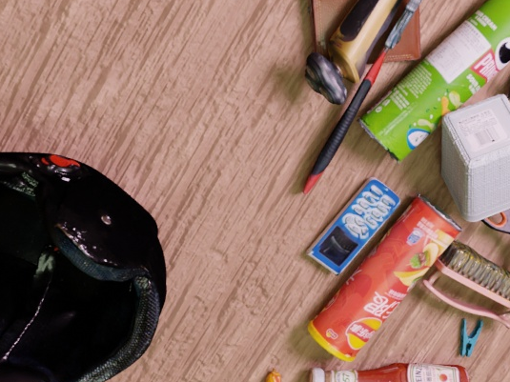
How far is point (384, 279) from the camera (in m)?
1.02
